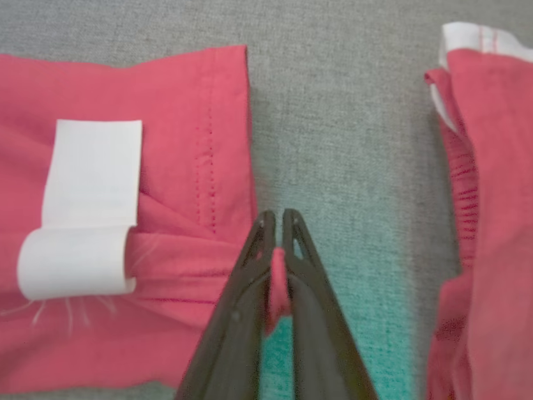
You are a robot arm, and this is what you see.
Measured across, the white label comes to 2.7 centimetres.
The z-distance from the camera to the white label is 9.1 centimetres.
